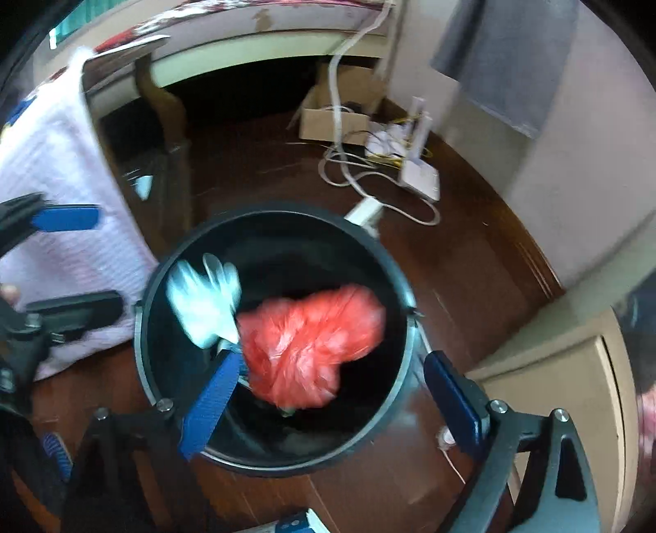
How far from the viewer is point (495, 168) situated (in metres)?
0.525

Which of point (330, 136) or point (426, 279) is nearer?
point (426, 279)

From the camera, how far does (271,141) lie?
0.689m

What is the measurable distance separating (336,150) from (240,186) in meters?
0.298

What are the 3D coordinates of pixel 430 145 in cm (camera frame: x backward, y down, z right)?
(-69.5, -45.3, 33.0)

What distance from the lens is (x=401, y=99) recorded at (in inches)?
28.53

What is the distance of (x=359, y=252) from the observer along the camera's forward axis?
23.7cm

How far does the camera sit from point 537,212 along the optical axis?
0.452 meters

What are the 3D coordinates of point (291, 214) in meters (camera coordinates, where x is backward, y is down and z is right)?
(-0.238, -0.066, -0.038)

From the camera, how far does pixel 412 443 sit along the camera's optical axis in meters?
0.351

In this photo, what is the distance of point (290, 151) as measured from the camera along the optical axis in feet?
2.188

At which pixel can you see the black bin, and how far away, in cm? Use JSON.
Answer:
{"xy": [164, 267], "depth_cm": 20.0}

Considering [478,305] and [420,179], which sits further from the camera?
[420,179]

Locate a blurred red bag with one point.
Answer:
(312,349)

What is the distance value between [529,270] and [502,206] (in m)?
0.189

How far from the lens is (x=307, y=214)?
23.5 centimetres

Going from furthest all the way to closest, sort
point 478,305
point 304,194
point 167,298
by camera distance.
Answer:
point 304,194 > point 478,305 > point 167,298

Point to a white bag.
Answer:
[203, 304]

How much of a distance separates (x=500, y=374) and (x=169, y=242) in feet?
1.956

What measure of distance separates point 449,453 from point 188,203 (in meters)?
0.701
